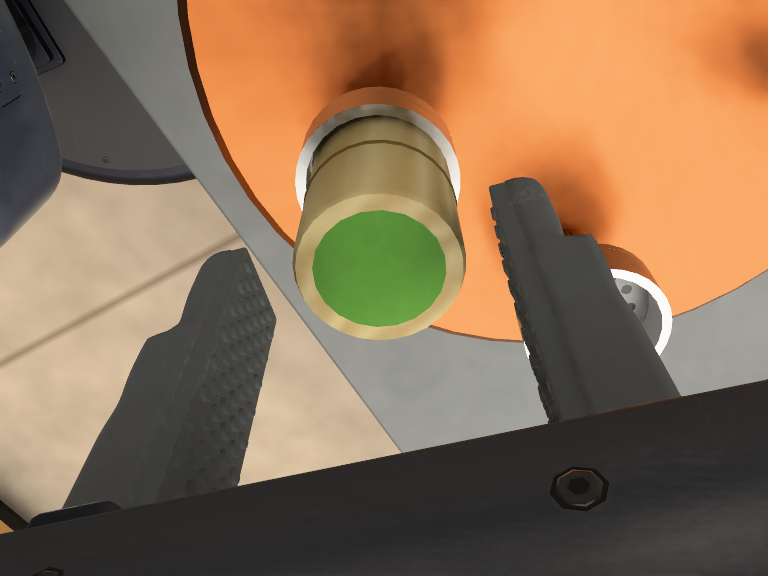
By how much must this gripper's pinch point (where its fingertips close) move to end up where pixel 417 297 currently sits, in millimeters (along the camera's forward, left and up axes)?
(1, -9, -9)

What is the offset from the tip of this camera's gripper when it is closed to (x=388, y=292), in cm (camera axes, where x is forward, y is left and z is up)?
(0.0, -0.3, -0.8)

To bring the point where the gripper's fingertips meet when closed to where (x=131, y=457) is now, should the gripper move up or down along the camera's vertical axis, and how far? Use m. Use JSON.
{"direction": "down", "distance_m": 0.031}

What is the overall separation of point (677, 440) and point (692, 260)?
8.52 inches

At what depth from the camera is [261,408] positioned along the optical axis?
1.478 metres

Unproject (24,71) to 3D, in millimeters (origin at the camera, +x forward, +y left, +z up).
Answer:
(294, 148, 89)

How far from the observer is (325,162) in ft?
0.564

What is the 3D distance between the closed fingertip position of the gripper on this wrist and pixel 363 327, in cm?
1.8

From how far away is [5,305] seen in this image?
1349 millimetres

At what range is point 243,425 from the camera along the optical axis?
129 mm

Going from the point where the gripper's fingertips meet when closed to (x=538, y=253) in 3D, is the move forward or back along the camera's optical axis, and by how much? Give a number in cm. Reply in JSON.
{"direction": "back", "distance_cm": 3.9}

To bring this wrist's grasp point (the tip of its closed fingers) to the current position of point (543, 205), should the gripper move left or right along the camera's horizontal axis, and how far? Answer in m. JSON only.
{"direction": "right", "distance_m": 0.031}

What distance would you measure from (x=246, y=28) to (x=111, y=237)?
114.6cm

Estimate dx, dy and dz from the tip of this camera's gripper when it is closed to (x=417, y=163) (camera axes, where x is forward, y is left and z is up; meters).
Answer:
(0.007, -0.009, 0.021)

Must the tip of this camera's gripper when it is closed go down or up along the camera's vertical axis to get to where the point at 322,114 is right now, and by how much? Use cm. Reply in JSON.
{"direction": "up", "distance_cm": 4.0}

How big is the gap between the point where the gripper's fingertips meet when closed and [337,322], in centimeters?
1.8

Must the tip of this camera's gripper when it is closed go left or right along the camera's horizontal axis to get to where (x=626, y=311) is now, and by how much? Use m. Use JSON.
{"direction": "right", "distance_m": 0.035}

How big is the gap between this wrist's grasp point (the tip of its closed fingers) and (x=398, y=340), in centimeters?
30.7

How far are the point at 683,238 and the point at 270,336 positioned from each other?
167 millimetres

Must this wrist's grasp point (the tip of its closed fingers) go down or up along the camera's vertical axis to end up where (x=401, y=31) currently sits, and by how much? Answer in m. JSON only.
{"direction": "up", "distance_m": 0.071}
